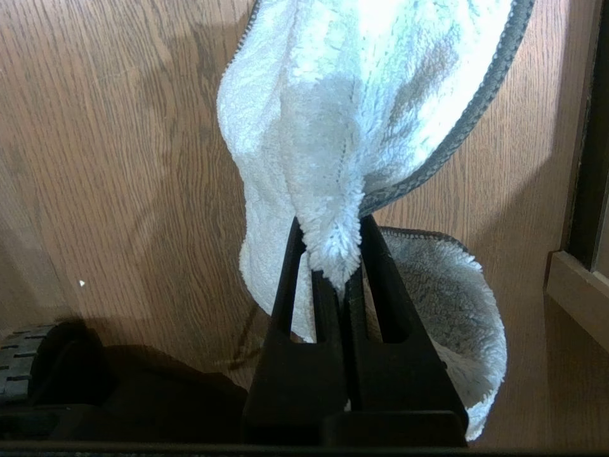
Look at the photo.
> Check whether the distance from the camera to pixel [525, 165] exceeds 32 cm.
yes
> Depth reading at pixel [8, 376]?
42.1 cm
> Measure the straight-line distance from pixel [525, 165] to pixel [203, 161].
37.4 cm
